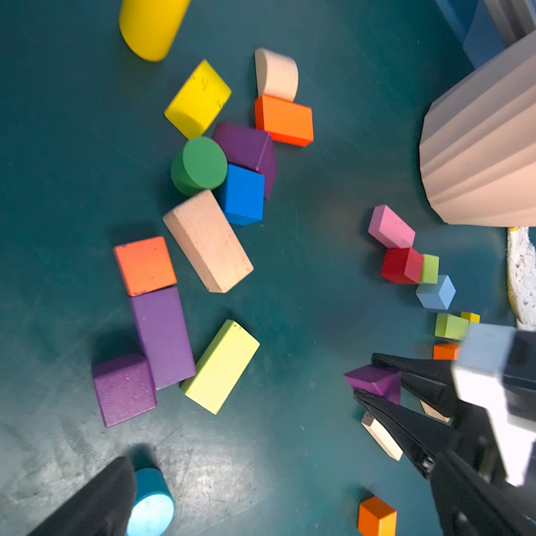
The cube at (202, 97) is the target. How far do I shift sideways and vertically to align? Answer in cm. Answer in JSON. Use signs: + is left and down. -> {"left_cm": 5.4, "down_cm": -10.6}
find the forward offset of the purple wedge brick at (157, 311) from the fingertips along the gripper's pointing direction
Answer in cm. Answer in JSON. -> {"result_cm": 10.7}
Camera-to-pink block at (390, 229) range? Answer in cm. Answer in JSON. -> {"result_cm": 31.9}
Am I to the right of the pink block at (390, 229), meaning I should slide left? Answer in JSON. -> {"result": false}
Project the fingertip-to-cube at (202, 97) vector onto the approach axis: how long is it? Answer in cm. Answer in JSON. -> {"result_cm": 17.6}
